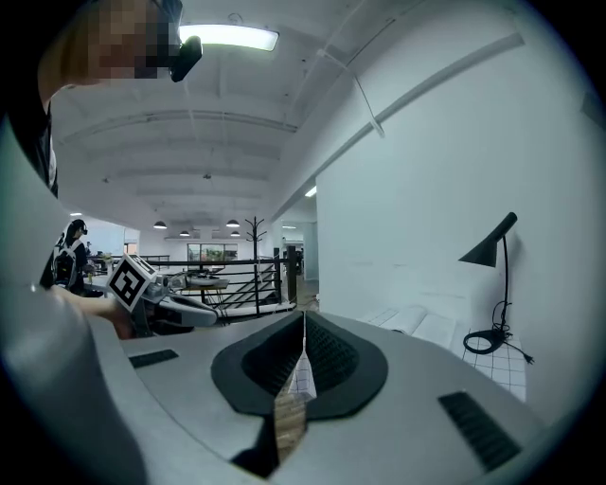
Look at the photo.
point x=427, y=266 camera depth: 0.64 m.
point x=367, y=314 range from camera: 0.77 m.
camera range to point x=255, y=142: 2.72 m.
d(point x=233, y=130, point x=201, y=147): 0.97 m.
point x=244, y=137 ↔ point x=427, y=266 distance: 3.59 m.
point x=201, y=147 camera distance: 2.47 m.
